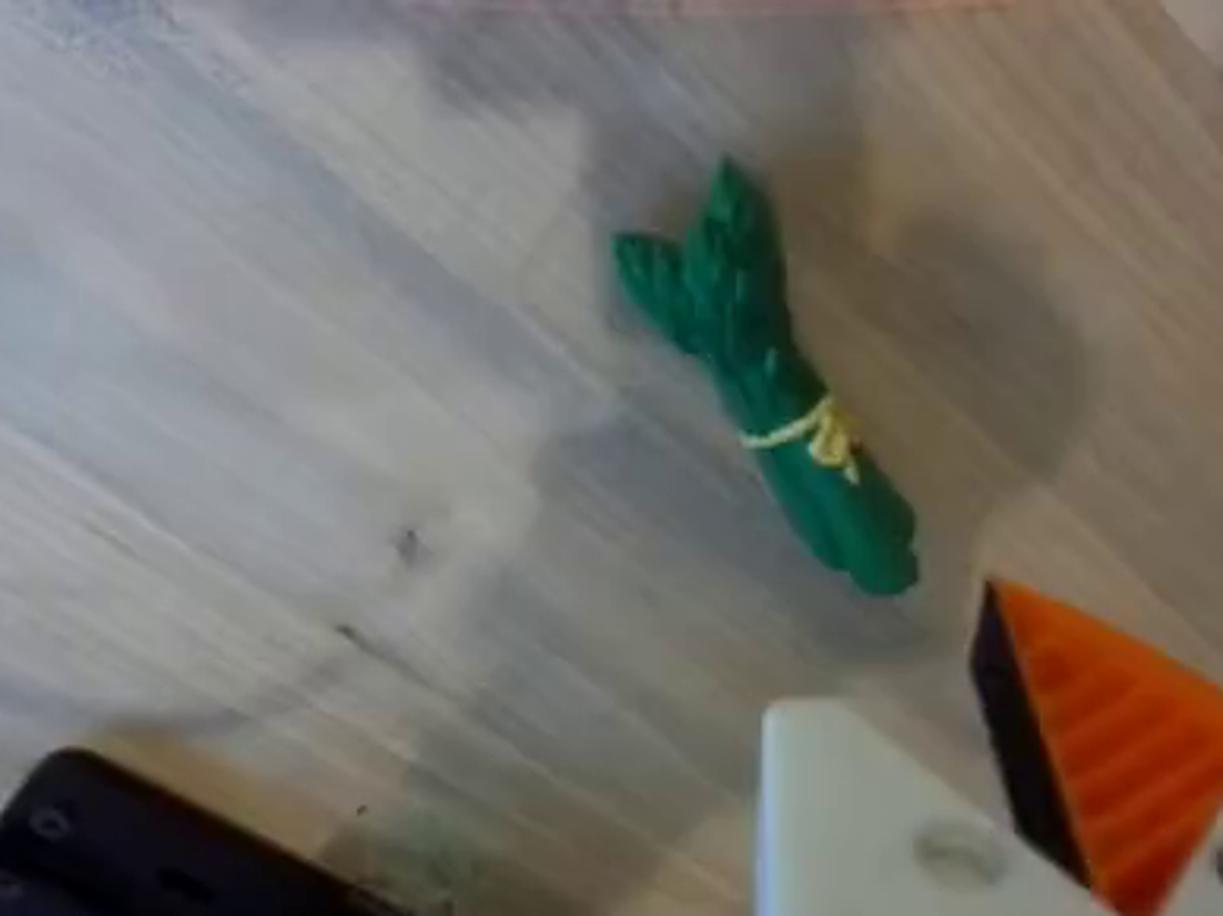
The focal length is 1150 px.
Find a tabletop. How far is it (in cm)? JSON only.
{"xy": [175, 377], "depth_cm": 25.0}
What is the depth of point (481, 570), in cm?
27.9
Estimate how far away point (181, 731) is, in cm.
28.2
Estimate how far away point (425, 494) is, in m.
0.269
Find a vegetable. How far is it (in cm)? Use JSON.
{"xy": [775, 424], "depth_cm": 25.7}
